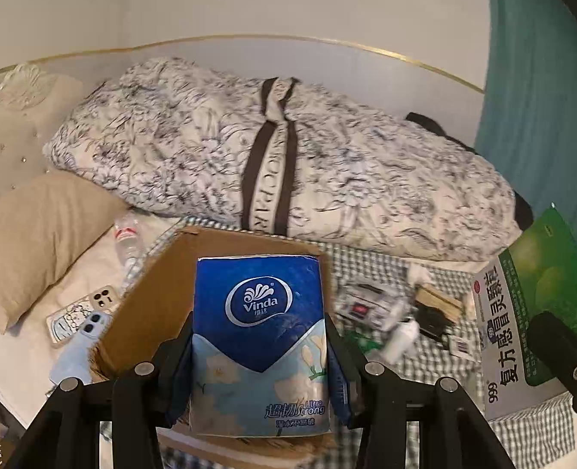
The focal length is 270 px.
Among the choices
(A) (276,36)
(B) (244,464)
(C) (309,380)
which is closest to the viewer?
(C) (309,380)

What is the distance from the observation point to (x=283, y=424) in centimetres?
7.8

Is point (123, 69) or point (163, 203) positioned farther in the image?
point (123, 69)

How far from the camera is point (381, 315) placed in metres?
0.402

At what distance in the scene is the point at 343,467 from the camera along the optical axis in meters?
0.235

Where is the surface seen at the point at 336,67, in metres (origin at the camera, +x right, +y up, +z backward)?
(0.259, 0.833, -1.127)

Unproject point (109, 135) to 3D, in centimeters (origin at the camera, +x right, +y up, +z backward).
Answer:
(-49.4, 29.4, -58.9)

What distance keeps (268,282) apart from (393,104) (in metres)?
1.371

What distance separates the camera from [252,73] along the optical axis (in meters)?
1.208

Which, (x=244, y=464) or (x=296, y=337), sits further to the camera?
(x=244, y=464)

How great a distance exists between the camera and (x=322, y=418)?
81 mm

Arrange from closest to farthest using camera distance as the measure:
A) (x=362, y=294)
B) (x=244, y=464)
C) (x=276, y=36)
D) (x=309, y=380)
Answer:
(x=309, y=380) → (x=244, y=464) → (x=362, y=294) → (x=276, y=36)

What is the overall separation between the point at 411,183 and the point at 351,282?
1.195 feet

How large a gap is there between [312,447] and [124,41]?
1966 millimetres

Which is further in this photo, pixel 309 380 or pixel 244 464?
pixel 244 464

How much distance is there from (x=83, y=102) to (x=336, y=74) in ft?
3.849

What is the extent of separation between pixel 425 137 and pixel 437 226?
1.226 feet

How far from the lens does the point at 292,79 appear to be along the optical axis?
89.4cm

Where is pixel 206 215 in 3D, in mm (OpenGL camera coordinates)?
(-204, 49, -637)

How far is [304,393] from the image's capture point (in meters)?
0.085

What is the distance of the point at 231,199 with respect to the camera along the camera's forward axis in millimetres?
616

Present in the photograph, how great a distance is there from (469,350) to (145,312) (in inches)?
22.67

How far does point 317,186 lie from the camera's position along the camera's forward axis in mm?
631
